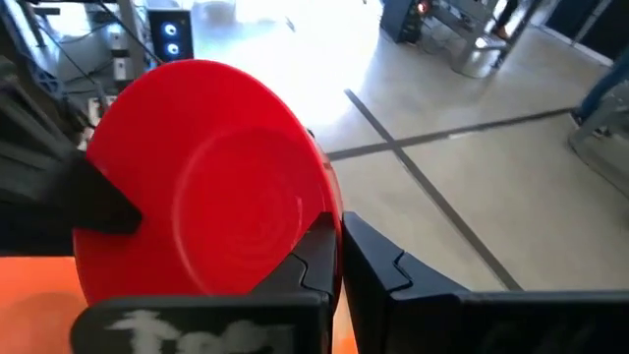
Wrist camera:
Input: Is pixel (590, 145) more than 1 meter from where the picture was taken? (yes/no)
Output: yes
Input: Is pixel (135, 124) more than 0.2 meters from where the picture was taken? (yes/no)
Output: no
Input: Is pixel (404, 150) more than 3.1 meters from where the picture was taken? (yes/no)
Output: no
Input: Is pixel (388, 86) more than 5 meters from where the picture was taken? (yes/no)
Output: no
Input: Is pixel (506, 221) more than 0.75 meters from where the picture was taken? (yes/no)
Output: yes
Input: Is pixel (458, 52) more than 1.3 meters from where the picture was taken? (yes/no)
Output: yes
